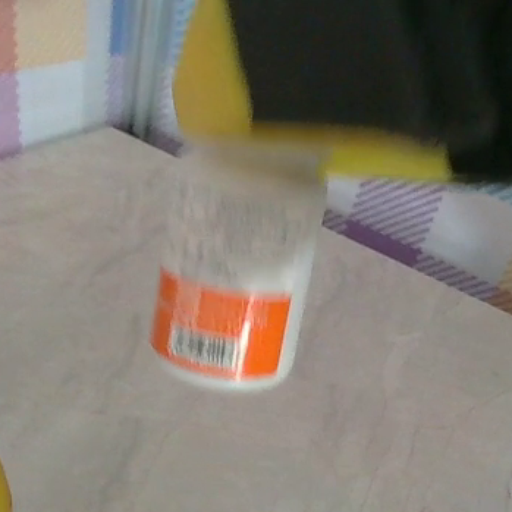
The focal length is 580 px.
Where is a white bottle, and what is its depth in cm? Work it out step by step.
Pixel: (235, 286)
Endpoints: (162, 256), (310, 271)
Size in pixels = √((310 - 162)² + (271 - 256)²) = 149 px
Real size ≈ 4.1 cm
Depth = focal length · real size / size in pixels = 580 · 4.1 / 149 = 16.0 cm
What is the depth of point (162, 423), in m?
0.346
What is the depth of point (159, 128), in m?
0.721
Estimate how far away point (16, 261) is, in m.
0.438
